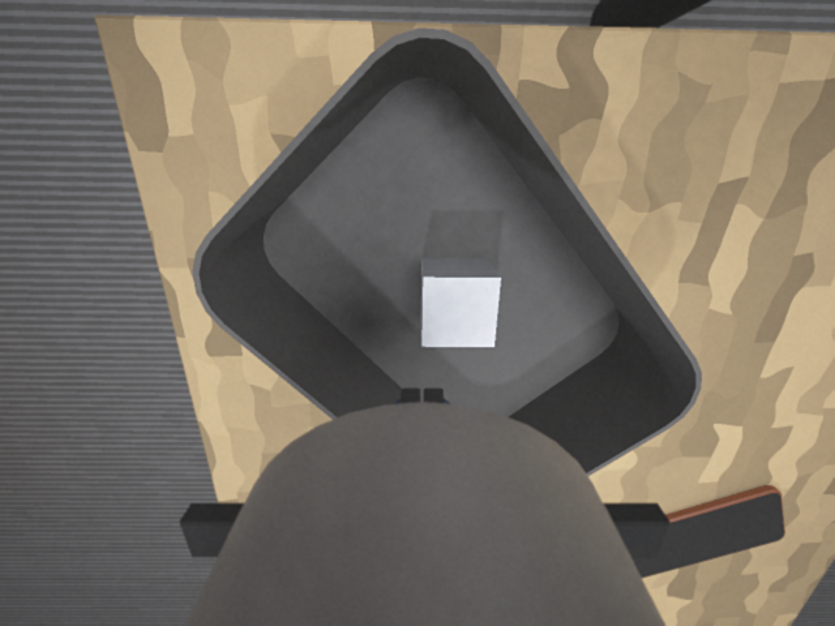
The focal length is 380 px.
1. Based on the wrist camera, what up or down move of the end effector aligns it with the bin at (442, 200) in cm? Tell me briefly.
Should be 5.4cm up.
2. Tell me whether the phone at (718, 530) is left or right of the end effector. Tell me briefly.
Easy: right.
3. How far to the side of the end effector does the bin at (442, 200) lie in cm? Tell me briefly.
1.3cm right.
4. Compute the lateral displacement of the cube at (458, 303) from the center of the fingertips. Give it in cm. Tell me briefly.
2.1cm right, more or less.
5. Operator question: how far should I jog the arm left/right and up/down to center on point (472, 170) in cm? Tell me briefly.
I'd say 3.1cm right and 7.1cm up.
